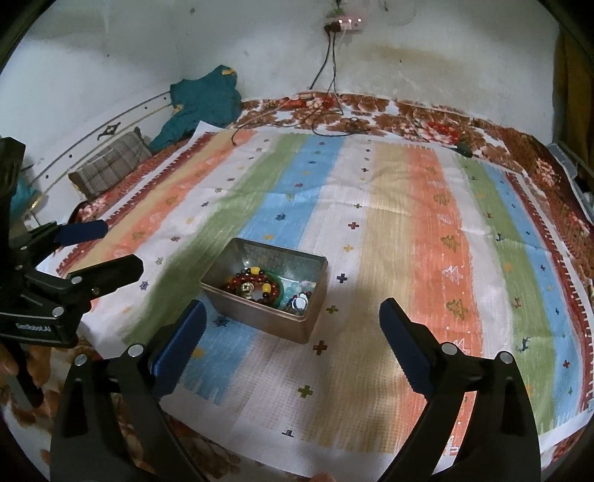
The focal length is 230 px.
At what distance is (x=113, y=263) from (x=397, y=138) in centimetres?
83.3

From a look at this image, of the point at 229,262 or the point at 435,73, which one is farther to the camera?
the point at 435,73

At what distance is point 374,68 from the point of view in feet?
2.465

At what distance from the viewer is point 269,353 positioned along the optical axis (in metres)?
0.252

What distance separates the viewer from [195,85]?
950mm

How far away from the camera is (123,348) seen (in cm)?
24.7

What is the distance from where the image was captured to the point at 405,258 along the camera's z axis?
340 mm

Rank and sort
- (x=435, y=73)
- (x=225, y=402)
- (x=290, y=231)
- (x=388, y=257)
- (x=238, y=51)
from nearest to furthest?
(x=225, y=402) < (x=388, y=257) < (x=290, y=231) < (x=435, y=73) < (x=238, y=51)

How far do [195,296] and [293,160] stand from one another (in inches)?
17.47

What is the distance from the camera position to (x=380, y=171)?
53.2 cm

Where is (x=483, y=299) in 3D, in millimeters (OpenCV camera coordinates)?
(295, 90, 264)

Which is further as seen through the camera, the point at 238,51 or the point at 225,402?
the point at 238,51

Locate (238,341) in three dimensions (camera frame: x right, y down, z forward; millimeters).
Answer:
(-74, 127, 265)

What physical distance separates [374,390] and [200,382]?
7.90 inches

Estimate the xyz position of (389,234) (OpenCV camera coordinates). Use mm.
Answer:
(163, -14, 378)

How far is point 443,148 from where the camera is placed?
623 mm

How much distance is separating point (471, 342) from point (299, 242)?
32.1cm

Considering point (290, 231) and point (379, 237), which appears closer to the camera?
point (379, 237)

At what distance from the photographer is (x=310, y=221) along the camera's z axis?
1.387 feet

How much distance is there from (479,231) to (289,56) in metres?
1.072

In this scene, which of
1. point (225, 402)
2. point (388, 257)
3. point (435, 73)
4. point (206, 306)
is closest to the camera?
point (225, 402)

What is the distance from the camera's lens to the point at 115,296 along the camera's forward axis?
1.051 ft

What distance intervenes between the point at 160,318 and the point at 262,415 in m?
0.210
